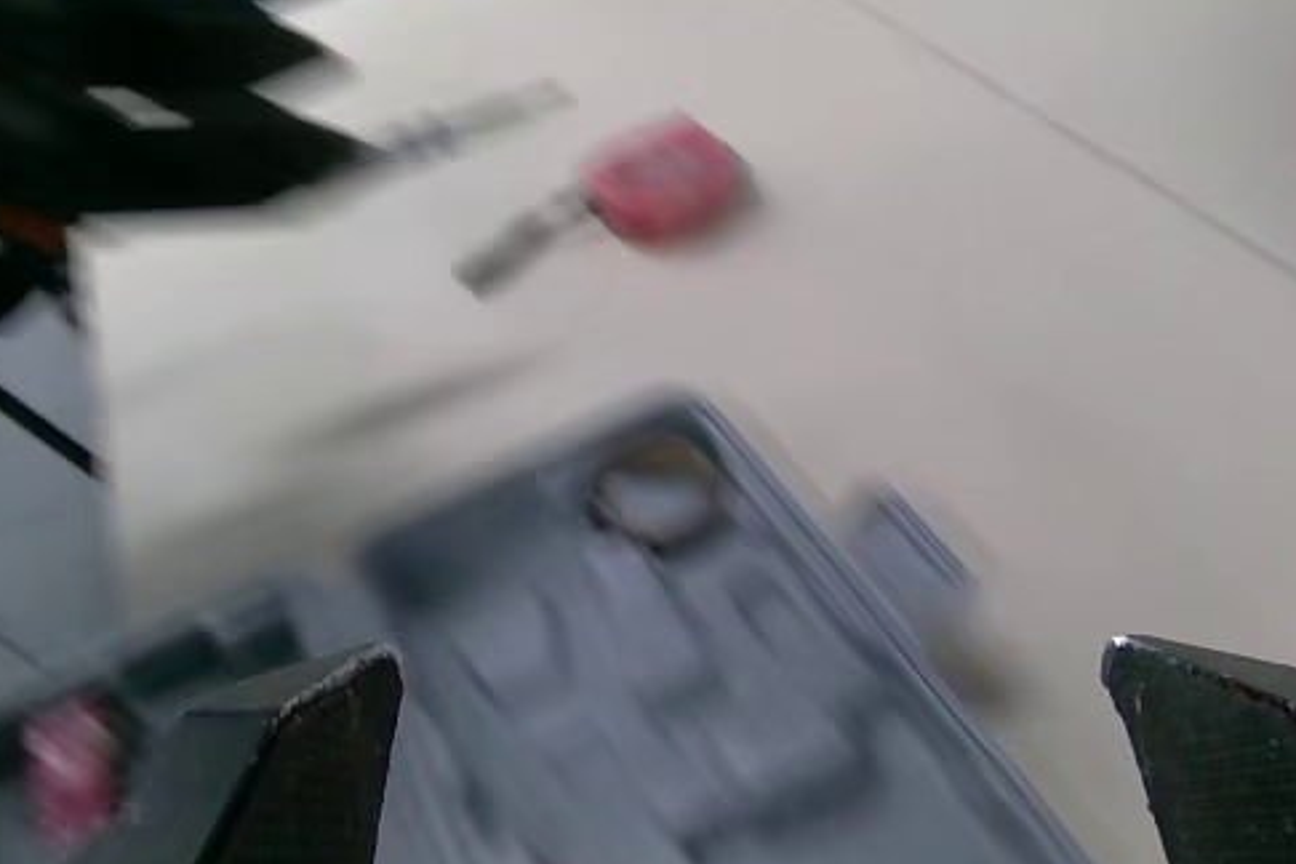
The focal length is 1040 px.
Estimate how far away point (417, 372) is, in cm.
39.4
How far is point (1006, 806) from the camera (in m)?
0.228
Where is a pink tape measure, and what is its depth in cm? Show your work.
Location: (668, 182)
Edges: (465, 259), (736, 155)
Size in pixels = √((736 - 465)² + (259 - 155)²) = 290 px
Physical size ≈ 12.0 cm
Distance from the camera = focal length × physical size / size in pixels = 1040 × 12.0 / 290 = 43.0 cm
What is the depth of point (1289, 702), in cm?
7.4
